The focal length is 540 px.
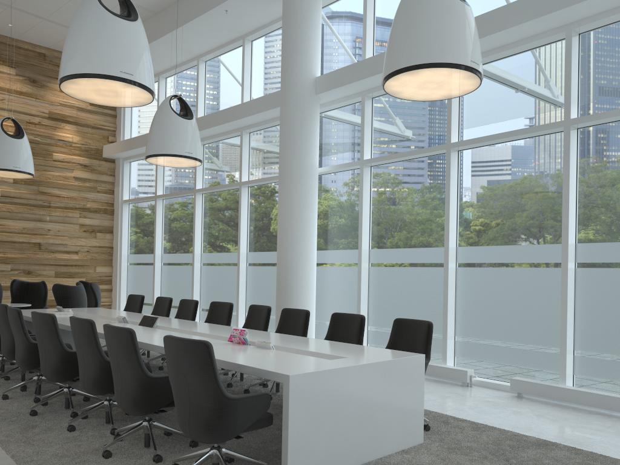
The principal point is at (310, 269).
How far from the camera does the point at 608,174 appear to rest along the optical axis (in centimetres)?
590

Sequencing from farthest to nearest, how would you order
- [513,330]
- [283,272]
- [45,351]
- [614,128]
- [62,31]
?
[62,31] → [283,272] → [513,330] → [614,128] → [45,351]

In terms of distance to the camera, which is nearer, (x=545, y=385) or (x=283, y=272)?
(x=545, y=385)

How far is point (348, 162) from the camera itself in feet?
29.2

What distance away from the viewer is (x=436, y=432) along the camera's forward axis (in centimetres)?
475

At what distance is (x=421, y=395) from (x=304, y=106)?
5.65 meters

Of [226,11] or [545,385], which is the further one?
[226,11]

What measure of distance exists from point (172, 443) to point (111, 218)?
1091 centimetres

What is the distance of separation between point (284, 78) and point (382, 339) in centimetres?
448

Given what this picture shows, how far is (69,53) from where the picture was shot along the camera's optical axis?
4.85 metres

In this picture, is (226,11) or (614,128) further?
(226,11)

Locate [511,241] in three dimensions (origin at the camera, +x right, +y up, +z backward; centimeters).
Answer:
(254, 35, -674)

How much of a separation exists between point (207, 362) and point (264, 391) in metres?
3.14

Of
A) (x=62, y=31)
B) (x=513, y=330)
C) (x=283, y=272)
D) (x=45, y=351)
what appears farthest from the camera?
(x=62, y=31)

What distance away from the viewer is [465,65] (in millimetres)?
4416

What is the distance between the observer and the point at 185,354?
3272 mm

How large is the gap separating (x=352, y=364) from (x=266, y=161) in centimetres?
724

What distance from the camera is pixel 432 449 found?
168 inches

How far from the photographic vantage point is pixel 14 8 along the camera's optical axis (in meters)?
11.0

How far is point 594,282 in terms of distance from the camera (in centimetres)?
598

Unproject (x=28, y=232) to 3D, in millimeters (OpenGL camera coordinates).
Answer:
(-6658, 873, -12710)

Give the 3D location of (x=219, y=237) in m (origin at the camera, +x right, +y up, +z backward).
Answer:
(-1.93, 0.70, -11.46)

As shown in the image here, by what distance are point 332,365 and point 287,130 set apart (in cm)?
568
